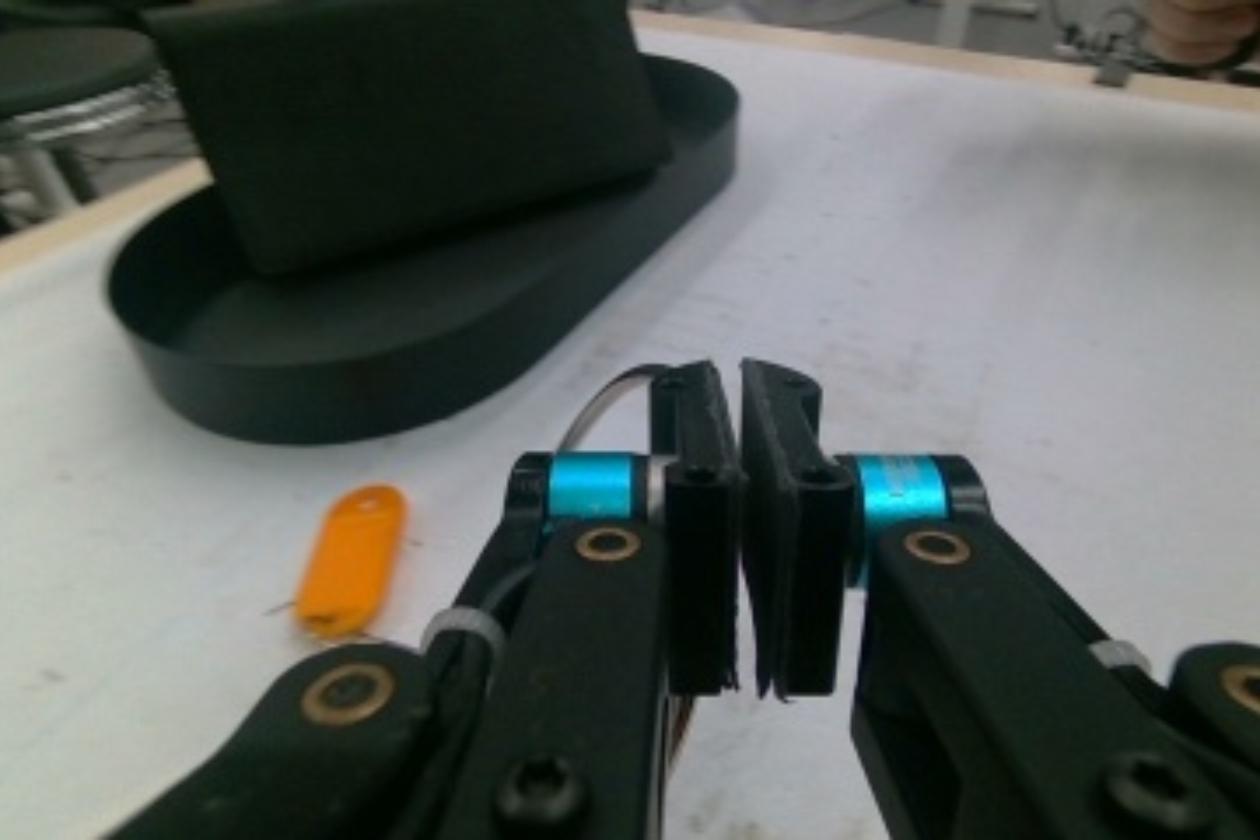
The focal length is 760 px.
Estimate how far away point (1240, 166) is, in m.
0.37
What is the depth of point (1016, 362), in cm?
25.3
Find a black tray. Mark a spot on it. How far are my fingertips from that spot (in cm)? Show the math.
Where the fingertips would meet: pixel (726, 470), depth ≈ 11.4 cm
Black tray: pixel (288, 386), depth ≈ 21.0 cm
Ahead = object depth - fingertip depth = 21.0 - 11.4 = 9.6 cm
Right of the fingertips ≈ -11.3 cm
Down from the fingertips ≈ -1.7 cm
Total distance = √(ahead² + right² + down²) = √(9.6² + (-11.3)² + (-1.7)²) = 14.9 cm
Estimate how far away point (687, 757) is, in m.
0.15
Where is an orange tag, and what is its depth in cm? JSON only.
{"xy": [344, 586], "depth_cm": 18.4}
